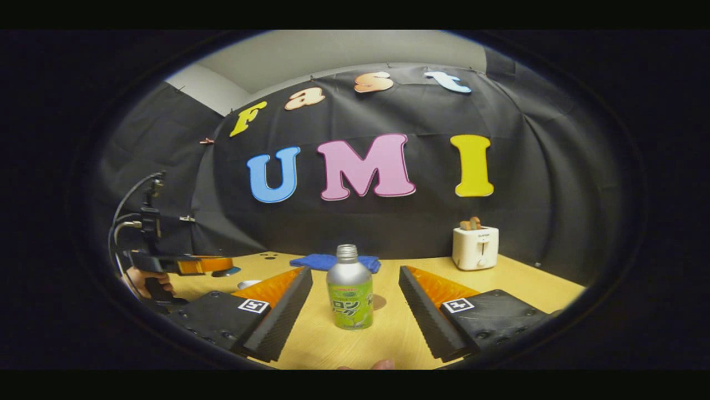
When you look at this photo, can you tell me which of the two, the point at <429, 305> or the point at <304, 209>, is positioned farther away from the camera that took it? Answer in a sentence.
From the camera's viewpoint, the farther of the point at <429, 305> and the point at <304, 209> is the point at <304, 209>.
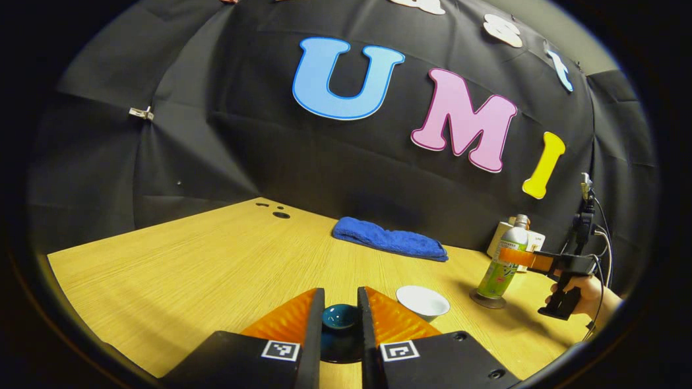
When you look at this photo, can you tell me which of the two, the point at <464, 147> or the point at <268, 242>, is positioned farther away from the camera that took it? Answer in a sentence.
From the camera's viewpoint, the farther of the point at <464, 147> and the point at <268, 242> is the point at <464, 147>.
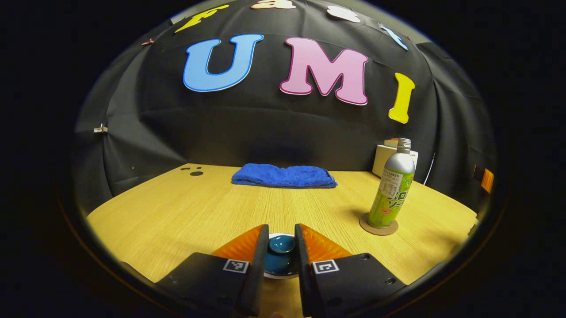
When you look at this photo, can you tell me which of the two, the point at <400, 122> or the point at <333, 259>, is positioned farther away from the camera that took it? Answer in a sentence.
From the camera's viewpoint, the farther of the point at <400, 122> and the point at <333, 259> is the point at <400, 122>.
